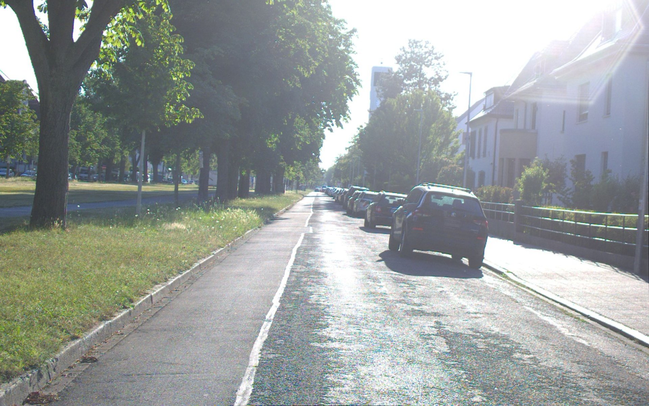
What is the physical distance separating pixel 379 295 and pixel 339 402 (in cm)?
840

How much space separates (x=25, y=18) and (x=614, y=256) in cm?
1466

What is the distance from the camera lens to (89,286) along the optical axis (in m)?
14.4

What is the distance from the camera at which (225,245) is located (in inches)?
1061

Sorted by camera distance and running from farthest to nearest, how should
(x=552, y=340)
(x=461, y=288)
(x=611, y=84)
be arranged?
(x=611, y=84) → (x=461, y=288) → (x=552, y=340)

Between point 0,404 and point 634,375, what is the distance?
6.13 meters

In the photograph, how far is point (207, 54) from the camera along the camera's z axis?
41.9 meters

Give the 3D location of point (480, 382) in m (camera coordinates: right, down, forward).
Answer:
(1.33, 1.54, 9.76)

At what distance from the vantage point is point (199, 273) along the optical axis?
64.0 ft

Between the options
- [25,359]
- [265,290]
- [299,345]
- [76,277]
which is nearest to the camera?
[25,359]

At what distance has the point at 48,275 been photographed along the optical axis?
15370 millimetres

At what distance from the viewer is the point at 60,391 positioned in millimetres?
9087

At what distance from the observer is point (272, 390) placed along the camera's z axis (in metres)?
9.06

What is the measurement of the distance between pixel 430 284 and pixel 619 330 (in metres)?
4.68

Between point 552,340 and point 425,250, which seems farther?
point 425,250

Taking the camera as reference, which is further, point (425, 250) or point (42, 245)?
point (425, 250)

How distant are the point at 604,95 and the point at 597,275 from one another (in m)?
25.9

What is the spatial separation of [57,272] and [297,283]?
14.6 ft

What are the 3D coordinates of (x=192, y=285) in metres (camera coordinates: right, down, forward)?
(-2.04, 1.36, 18.25)

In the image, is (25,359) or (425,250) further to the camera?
(425,250)

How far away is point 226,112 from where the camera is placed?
41.5 meters

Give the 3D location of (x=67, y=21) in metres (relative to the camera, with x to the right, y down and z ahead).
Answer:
(-5.05, -3.49, 23.00)

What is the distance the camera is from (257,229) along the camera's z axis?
119 feet
